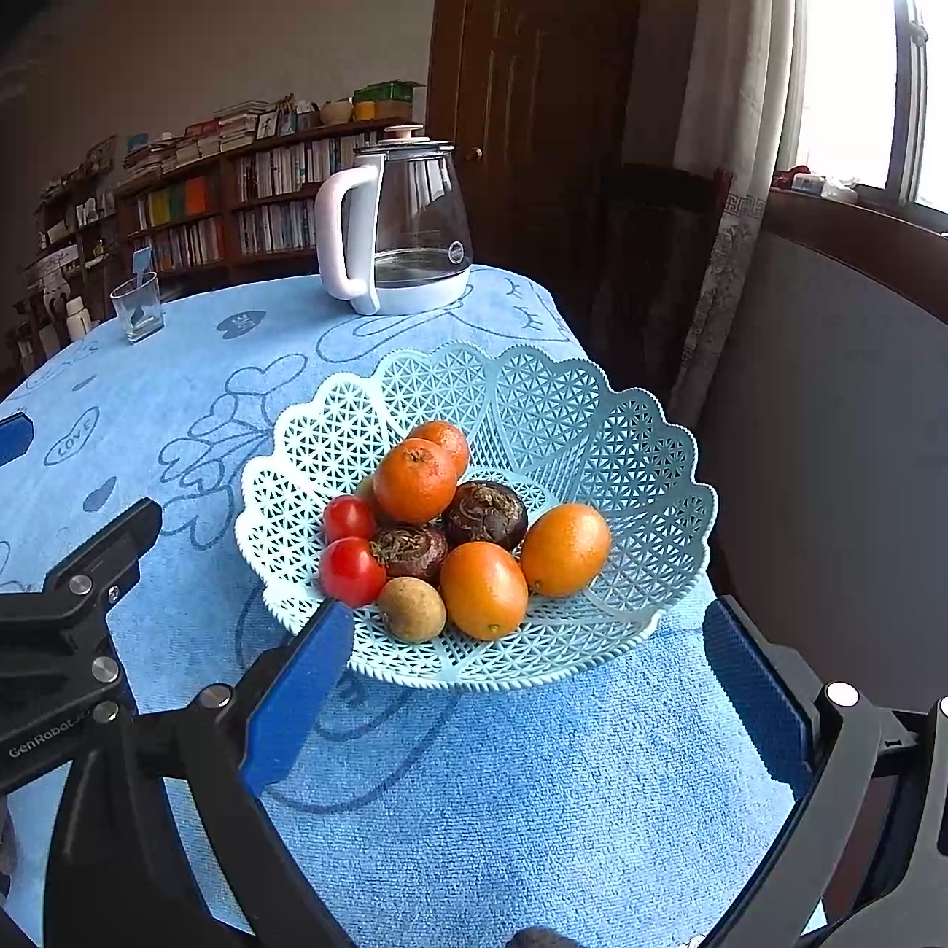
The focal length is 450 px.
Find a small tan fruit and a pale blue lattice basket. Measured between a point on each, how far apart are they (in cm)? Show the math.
Small tan fruit: at (411, 609), depth ≈ 15.9 cm
Pale blue lattice basket: at (601, 467), depth ≈ 25.0 cm
Gap in the image plane ≈ 10.2 cm
Depth gap = 25.0 − 15.9 = 9.1 cm
Straight-line distance = √(gap in the image plane² + depth gap²) = √(10.2² + 9.1²) = 13.7 cm
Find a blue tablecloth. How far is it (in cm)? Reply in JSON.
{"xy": [529, 786], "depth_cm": 13.1}
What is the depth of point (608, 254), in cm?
126.6
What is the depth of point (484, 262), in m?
1.768
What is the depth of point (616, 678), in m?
0.169
